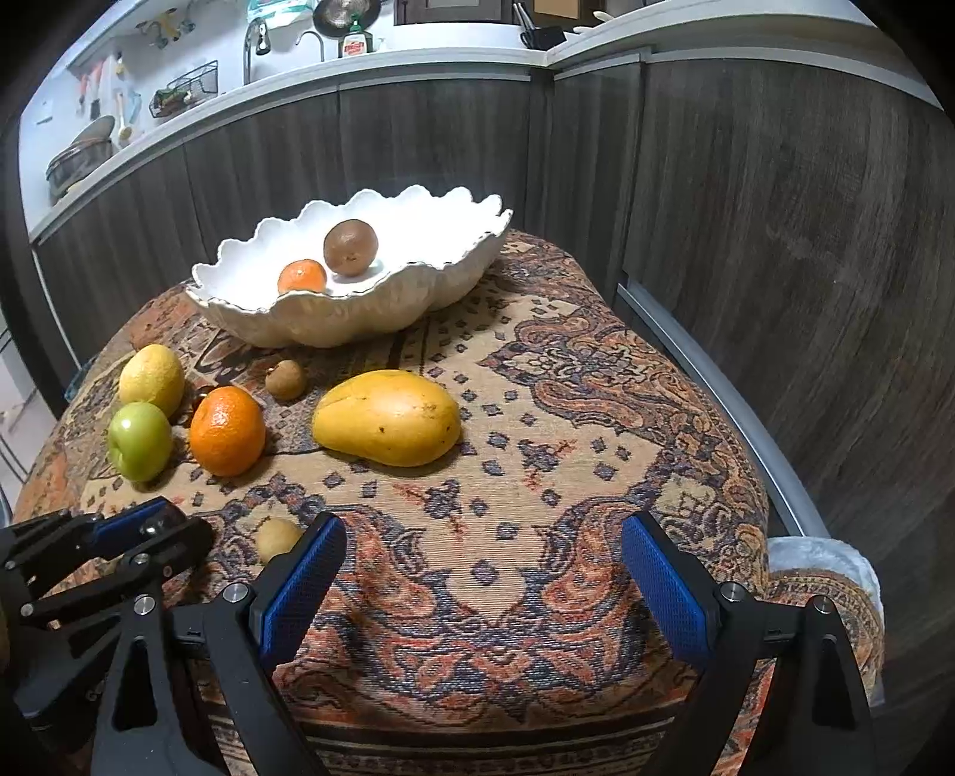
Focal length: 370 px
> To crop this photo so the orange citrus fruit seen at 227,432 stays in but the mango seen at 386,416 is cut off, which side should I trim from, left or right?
Right.
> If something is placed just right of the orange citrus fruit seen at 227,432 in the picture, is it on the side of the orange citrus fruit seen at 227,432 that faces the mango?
Yes.
